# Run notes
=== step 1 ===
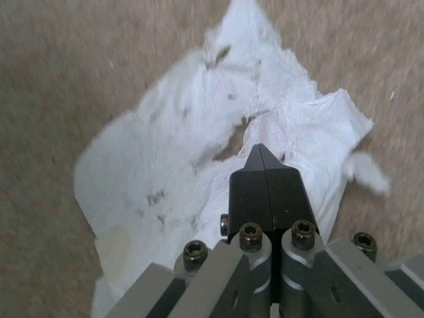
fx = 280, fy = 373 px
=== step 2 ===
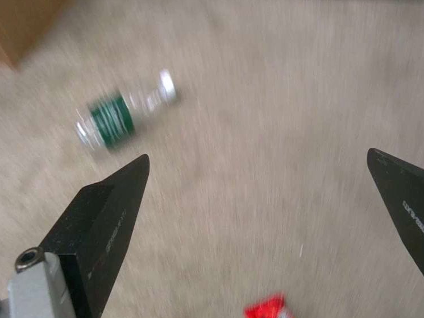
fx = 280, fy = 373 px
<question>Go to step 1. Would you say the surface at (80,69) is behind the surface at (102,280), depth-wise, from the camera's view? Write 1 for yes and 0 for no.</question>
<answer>1</answer>
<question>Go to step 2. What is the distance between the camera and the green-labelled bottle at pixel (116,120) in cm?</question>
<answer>47</answer>
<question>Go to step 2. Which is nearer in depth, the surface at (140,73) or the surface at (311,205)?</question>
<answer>surface at (311,205)</answer>
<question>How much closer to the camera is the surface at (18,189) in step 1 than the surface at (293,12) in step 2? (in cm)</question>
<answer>51</answer>
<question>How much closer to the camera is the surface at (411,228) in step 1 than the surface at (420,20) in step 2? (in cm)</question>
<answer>47</answer>
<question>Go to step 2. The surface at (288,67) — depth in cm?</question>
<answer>55</answer>
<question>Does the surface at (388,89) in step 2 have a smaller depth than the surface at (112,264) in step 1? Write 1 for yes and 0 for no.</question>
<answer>0</answer>
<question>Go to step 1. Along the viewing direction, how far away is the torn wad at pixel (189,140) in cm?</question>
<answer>14</answer>
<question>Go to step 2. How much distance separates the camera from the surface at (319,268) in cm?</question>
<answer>35</answer>
